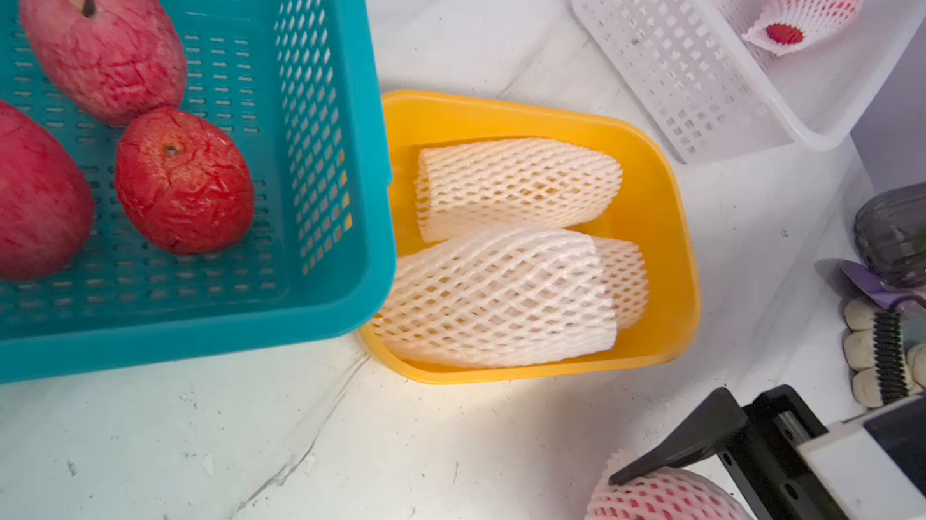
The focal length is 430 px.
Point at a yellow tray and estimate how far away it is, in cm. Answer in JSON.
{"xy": [425, 118], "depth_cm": 27.2}
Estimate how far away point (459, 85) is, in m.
0.350
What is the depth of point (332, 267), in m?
0.220
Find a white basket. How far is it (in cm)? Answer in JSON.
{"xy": [734, 100], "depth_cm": 32.3}
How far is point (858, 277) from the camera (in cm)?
45.2
